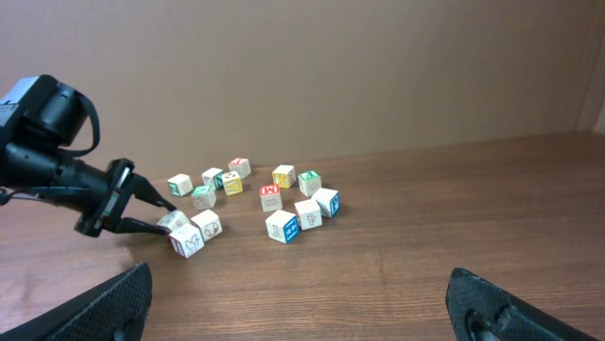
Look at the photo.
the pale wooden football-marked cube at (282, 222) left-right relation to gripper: Left
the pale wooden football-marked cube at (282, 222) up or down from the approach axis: Down
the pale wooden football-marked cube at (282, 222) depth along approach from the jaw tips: 0.266 meters
